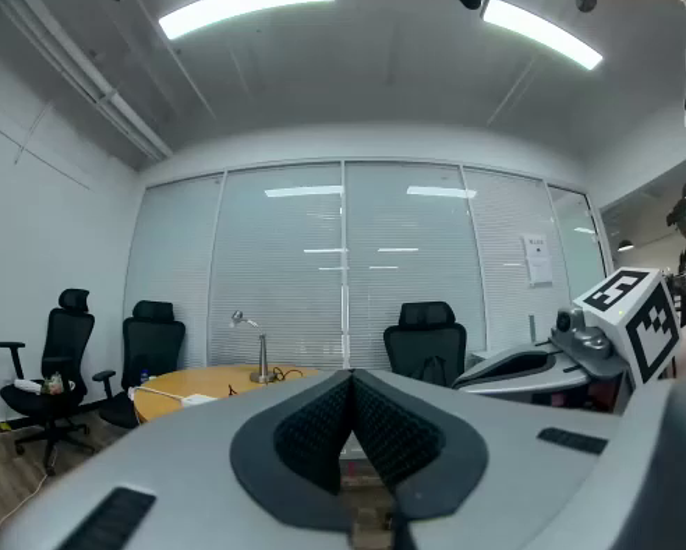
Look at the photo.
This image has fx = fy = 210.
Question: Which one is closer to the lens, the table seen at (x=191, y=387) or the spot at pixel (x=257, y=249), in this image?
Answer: table seen at (x=191, y=387)

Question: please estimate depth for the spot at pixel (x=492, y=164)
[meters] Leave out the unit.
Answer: 1.66

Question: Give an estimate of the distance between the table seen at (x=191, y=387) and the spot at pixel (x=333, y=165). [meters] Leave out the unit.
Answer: 1.83

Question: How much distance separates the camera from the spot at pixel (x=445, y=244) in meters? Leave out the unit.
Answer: 1.53

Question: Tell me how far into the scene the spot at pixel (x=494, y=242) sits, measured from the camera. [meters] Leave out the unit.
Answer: 1.53

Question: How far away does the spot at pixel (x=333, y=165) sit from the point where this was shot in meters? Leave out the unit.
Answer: 1.68

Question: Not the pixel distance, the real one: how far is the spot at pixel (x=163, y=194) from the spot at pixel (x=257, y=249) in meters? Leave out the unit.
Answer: 1.35

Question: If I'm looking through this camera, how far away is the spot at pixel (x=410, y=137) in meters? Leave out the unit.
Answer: 1.72

